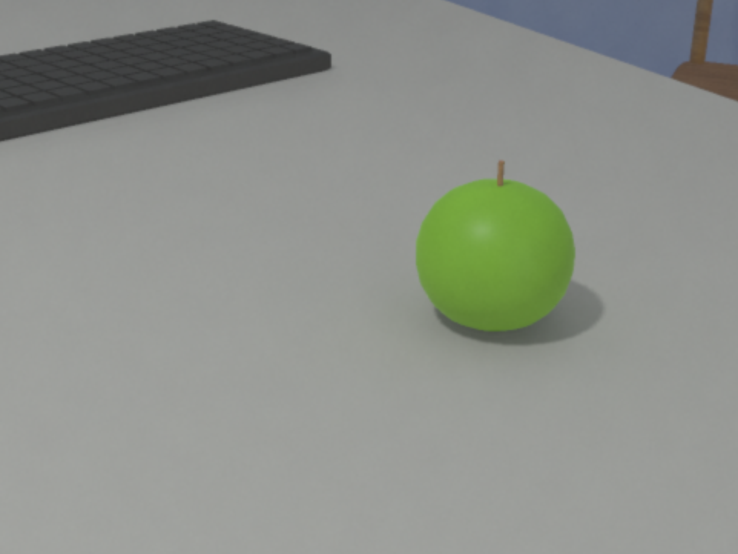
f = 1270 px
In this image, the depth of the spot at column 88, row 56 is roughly 87cm.
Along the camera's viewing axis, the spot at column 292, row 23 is 106cm out.
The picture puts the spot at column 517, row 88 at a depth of 89cm.
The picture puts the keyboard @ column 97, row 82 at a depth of 81cm.
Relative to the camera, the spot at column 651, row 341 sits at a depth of 52cm.
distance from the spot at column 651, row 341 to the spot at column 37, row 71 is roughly 48cm
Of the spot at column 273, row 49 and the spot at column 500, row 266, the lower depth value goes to the spot at column 500, row 266.
